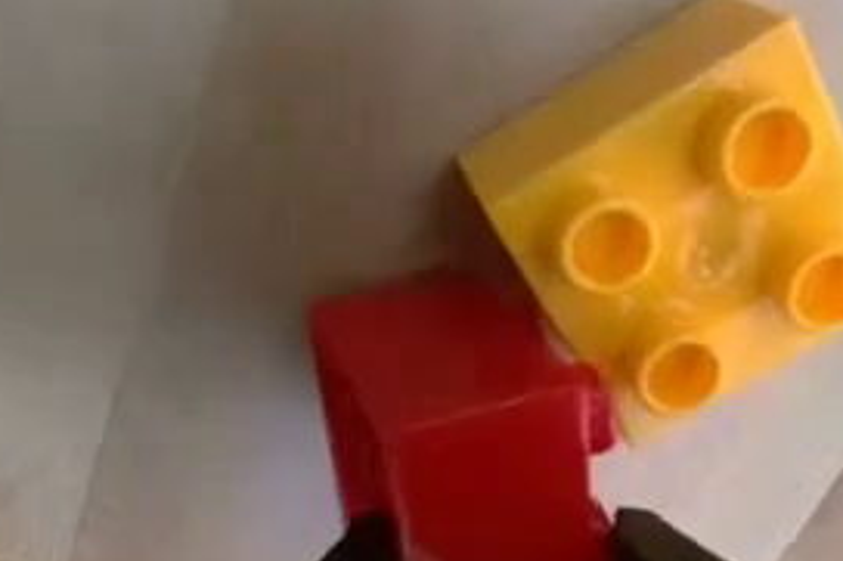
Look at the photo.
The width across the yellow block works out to 31 millimeters.
